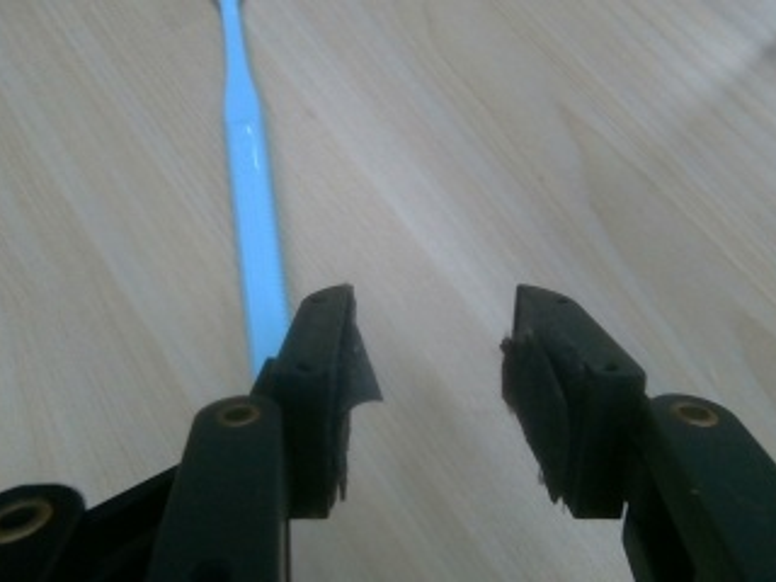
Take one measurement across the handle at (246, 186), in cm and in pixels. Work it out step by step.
Actual size ≈ 1.2 cm
Edges: (232, 188), (270, 184)
Size in pixels = √((270 − 232)² + (188 − 184)²) = 38 px
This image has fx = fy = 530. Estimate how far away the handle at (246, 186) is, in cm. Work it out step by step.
Distance = focal length × actual size ÷ size in pixels = 530 × 1.2 ÷ 38 = 16.7 cm
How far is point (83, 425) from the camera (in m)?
0.147
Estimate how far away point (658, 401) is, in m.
0.069
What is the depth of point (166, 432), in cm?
14.7
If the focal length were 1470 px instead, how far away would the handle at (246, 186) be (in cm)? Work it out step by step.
Distance = focal length × actual size ÷ size in pixels = 1470 × 1.2 ÷ 38 = 46.4 cm
